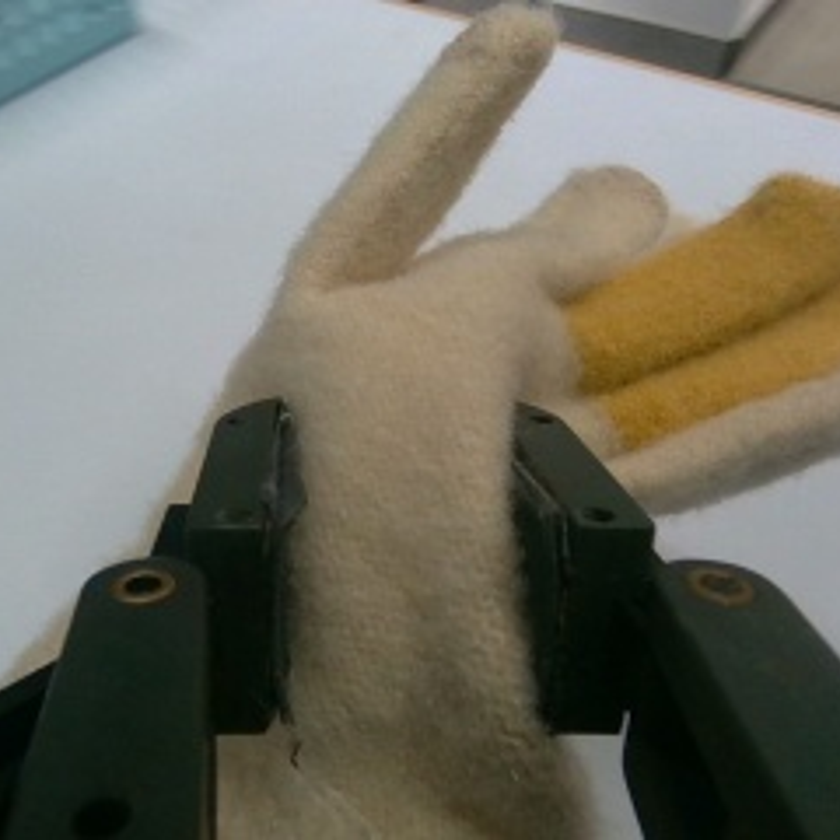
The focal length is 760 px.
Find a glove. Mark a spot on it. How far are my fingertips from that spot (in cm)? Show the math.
Where the fingertips would meet: pixel (377, 463), depth ~ 11.2 cm
Glove: pixel (757, 351), depth ~ 11.2 cm
Ahead = object depth - fingertip depth = 11.2 - 11.2 = 0.0 cm
Right of the fingertips ~ 5.7 cm
Down from the fingertips ~ -1.7 cm
Total distance = sqrt(ahead**2 + right**2 + down**2) = sqrt(0.0**2 + 5.7**2 + (-1.7)**2) = 5.9 cm
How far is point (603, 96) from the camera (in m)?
0.361
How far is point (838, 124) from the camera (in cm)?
33.6
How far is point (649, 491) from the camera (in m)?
0.109
